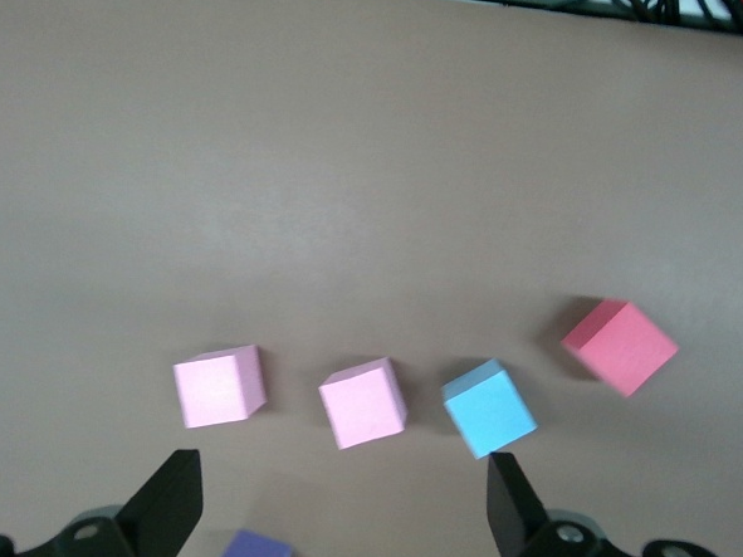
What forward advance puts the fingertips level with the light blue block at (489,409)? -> 10.4 inches
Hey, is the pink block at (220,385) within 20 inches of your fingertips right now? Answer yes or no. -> yes
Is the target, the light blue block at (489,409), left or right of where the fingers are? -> right
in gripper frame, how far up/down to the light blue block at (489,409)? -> down 2.4 inches
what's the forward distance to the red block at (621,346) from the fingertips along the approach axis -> 10.1 inches
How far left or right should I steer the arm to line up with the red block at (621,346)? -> right 8.8 inches
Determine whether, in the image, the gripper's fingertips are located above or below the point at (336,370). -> below
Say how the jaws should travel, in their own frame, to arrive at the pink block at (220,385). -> left 5.4 inches, down 1.9 inches, forward 11.5 inches
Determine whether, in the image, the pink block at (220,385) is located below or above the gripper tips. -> above
